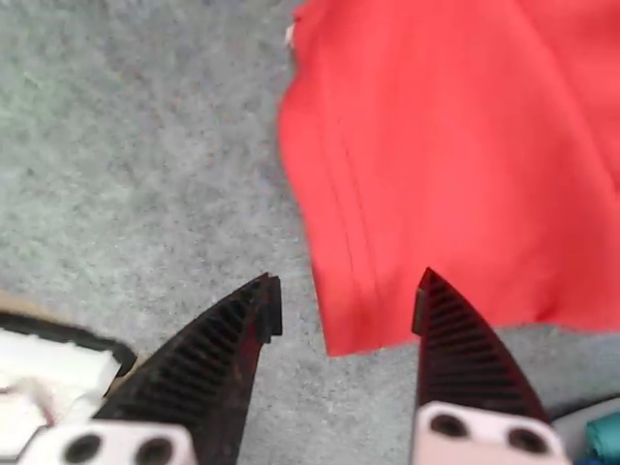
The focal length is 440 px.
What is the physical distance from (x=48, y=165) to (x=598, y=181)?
0.17 meters

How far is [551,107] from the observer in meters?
0.12

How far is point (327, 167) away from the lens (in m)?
0.13

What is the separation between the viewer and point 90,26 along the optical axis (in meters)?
0.12

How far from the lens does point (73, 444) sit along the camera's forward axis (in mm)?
72

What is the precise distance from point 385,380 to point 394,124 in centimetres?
10.5

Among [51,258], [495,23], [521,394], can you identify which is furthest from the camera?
[51,258]

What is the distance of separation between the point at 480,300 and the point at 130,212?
12.3 centimetres

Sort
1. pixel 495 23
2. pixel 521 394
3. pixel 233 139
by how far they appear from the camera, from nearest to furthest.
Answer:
1. pixel 521 394
2. pixel 495 23
3. pixel 233 139

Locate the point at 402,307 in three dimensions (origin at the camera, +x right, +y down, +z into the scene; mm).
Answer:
(35, 28, 157)

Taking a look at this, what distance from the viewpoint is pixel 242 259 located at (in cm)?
15.5

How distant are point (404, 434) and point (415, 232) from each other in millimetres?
105

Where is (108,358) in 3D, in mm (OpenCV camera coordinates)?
(-78, 52, 176)

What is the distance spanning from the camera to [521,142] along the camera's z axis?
0.413 feet

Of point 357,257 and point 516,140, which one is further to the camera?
point 357,257

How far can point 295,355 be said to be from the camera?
17.6 centimetres

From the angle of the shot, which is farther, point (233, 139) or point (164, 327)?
point (164, 327)

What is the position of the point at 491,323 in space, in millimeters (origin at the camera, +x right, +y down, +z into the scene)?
(66, 33, 156)

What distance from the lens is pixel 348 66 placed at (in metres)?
0.12

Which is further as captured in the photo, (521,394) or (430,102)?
(430,102)

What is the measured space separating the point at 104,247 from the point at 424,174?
0.11 metres

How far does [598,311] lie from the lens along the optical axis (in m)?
0.14

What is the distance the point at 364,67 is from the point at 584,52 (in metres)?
0.06
